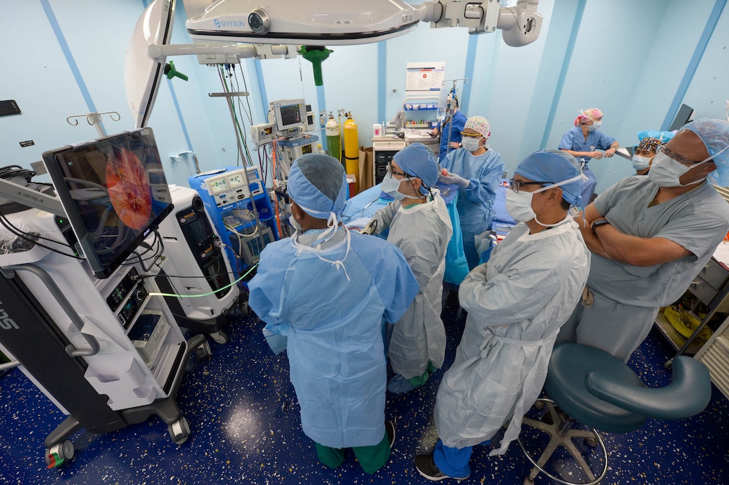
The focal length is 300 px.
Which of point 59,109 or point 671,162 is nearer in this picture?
point 671,162

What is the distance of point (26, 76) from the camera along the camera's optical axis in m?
2.48

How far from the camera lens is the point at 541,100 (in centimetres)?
403

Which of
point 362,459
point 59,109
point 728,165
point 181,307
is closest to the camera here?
point 728,165

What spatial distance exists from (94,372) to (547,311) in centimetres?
206

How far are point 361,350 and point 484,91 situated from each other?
4419 millimetres

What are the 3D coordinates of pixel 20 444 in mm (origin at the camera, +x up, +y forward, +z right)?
(-1157, 1707, -1971)

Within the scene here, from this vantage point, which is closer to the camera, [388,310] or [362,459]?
[388,310]

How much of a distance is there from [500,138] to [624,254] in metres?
3.60

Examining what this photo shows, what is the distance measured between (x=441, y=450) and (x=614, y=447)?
3.18 ft

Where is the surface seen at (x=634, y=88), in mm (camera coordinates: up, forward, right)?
(1991, 3859, 3492)

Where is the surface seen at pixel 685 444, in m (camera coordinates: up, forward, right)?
(-1.09, 1.61, 1.74)

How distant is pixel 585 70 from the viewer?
375 cm

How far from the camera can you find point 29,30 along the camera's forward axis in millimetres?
2449

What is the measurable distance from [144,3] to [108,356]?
13.2ft

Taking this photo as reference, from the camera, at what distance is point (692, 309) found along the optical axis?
2068mm

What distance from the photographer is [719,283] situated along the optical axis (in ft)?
5.91

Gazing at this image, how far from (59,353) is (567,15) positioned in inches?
215

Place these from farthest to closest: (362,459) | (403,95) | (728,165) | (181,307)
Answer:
(403,95)
(181,307)
(362,459)
(728,165)

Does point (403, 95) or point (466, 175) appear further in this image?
point (403, 95)

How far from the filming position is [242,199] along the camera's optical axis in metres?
2.45

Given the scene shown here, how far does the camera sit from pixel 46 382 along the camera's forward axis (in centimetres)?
145

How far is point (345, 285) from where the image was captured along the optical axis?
105cm
